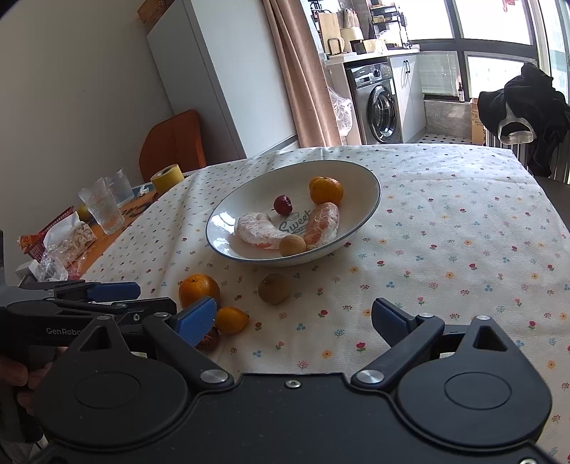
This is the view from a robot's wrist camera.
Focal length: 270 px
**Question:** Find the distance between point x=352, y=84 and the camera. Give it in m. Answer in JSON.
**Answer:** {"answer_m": 1.433}

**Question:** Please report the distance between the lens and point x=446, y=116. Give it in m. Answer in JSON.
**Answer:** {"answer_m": 2.170}

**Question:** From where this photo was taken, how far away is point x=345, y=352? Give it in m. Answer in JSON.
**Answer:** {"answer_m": 0.179}

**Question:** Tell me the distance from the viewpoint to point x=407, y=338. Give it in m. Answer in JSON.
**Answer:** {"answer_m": 0.073}

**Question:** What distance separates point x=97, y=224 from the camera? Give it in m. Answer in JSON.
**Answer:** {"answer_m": 0.621}

